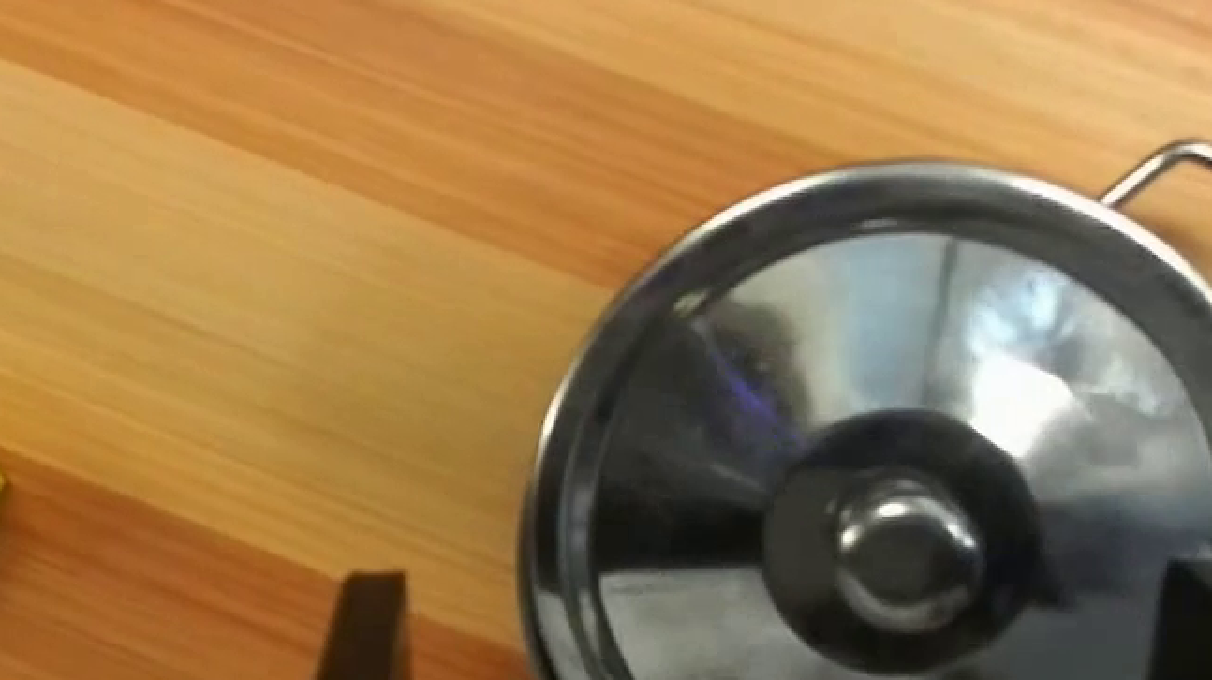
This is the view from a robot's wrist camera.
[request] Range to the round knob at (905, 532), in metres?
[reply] Somewhere near 0.203 m.
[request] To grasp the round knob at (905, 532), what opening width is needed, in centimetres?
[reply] 2.1 cm or so.
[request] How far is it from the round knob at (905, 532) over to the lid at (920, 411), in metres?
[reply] Approximately 0.018 m.
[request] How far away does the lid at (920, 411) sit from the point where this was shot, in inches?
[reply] 7.9 in, roughly.
